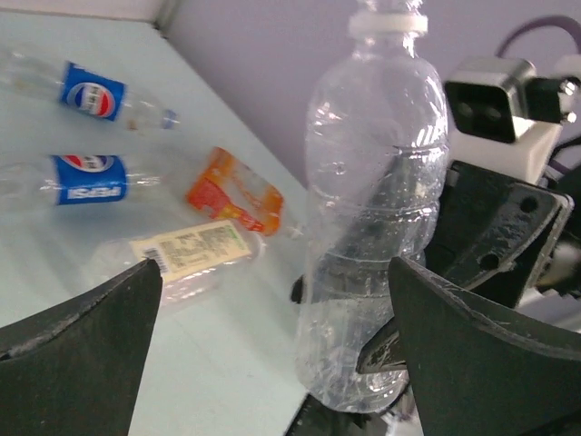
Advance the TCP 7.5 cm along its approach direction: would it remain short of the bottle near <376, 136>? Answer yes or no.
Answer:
No
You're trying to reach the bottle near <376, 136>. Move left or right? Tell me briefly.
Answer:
The side of the gripper that the bottle near <376, 136> is on is the right.
